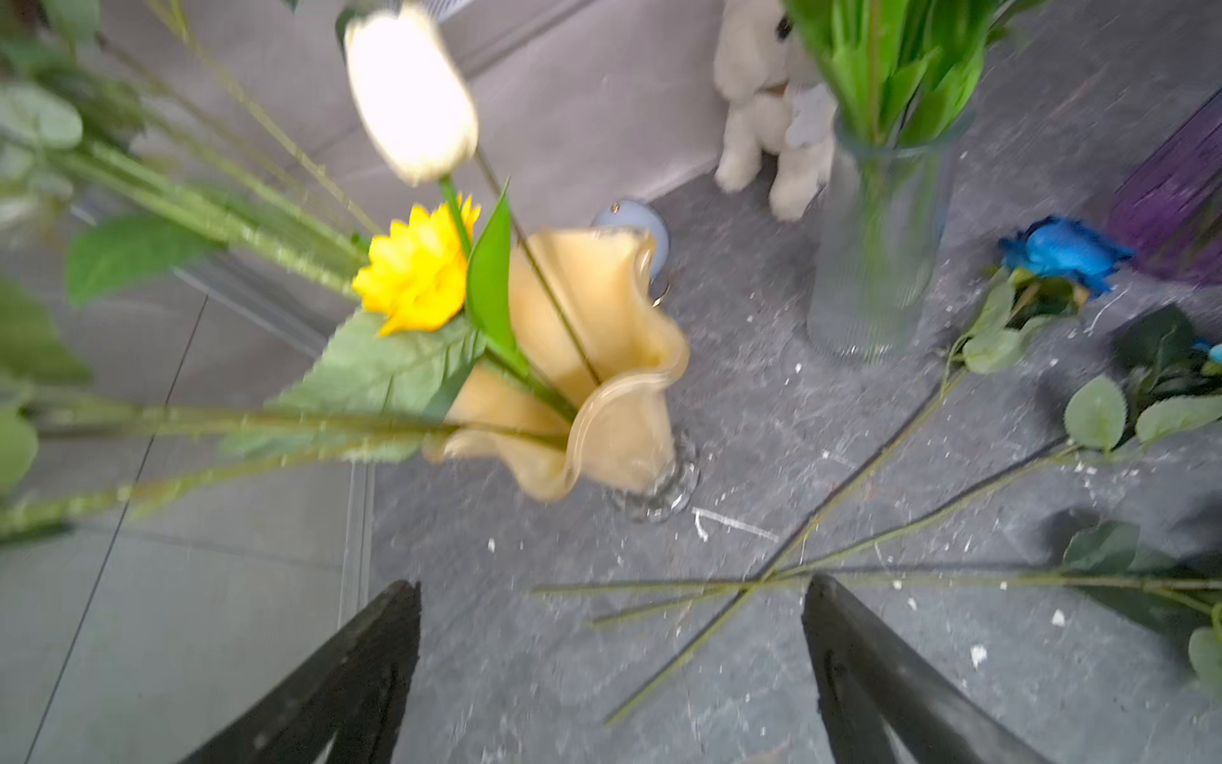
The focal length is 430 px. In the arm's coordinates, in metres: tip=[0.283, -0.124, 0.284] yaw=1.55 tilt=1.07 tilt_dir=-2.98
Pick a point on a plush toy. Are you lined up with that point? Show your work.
Plush toy: at (765, 75)
Going straight down, the gripper lands at: (732, 643)
Error right in the image ≈ 0.106 m
Error up in the image ≈ 0.397 m
Image right, in the arm's axes = (cos(yaw), sin(yaw)) = (cos(1.55), sin(1.55)) = (0.021, 1.000)
Image up, in the arm's axes = (-sin(yaw), cos(yaw)) = (-1.000, 0.021)
Move = error right · image right + error up · image up = 0.106 · (0.021, 1.000) + 0.397 · (-1.000, 0.021) = (-0.395, 0.114) m
Goal = tip + move = (0.283, -0.124) + (-0.395, 0.114) = (-0.112, -0.010) m
Length of the move = √((-0.395)² + 0.114²) = 0.411 m
Lined up (within 0.02 m)? 0.411 ≥ 0.02, so no
